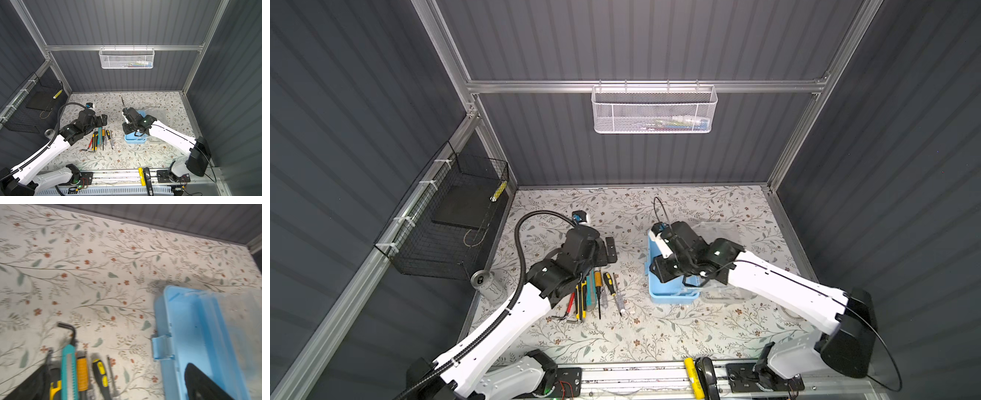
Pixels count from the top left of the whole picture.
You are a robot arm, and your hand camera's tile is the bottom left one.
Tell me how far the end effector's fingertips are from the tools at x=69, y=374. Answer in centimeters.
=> around 21.4 centimeters
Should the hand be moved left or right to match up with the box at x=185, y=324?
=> right
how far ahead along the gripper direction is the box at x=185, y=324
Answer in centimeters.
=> around 24.6 centimeters
